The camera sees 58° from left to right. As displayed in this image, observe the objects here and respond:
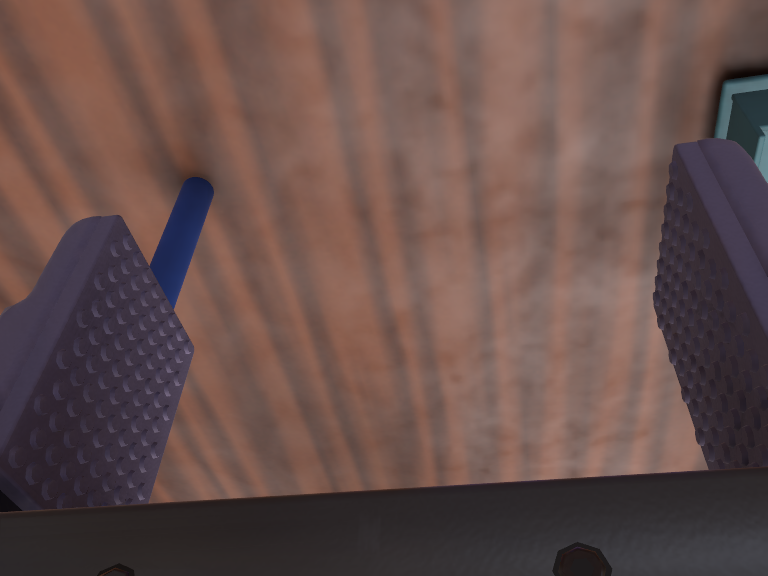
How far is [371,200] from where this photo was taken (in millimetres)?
402

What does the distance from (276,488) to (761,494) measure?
611mm

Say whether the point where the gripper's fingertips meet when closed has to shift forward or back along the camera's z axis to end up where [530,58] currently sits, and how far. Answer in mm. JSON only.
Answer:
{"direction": "forward", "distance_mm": 207}

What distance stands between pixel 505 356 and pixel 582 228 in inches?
4.82

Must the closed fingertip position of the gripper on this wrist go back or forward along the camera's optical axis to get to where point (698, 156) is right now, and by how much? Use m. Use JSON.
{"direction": "back", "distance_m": 0.024}

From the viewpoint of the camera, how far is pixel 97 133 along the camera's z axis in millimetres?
377

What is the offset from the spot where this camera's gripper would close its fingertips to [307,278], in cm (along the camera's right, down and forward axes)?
(-5.2, -0.1, 31.6)

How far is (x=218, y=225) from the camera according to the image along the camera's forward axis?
0.42 meters

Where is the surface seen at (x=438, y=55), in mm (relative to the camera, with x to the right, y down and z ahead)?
(27, -113, 339)

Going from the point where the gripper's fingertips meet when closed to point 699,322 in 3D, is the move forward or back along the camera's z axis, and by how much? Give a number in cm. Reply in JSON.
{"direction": "back", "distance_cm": 2.5}

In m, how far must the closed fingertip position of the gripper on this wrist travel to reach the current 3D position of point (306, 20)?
0.23

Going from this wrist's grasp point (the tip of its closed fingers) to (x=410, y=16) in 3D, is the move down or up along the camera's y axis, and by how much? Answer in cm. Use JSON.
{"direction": "up", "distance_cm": 12.2}

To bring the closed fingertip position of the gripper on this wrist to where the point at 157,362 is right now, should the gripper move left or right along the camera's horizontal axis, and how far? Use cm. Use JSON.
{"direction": "left", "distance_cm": 4.6}

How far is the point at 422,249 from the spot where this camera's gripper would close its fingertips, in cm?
29.7

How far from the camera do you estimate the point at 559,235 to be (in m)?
0.41

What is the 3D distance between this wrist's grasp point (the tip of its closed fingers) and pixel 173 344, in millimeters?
48

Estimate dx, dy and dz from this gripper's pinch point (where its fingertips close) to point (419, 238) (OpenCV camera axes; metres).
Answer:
(0.019, -0.025, 0.289)

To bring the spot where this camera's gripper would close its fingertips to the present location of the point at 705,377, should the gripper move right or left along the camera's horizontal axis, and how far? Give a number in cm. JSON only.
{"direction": "right", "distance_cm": 4.7}

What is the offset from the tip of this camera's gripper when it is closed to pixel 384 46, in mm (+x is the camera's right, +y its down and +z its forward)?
(-2, -112, 205)

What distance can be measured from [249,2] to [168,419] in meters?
0.25
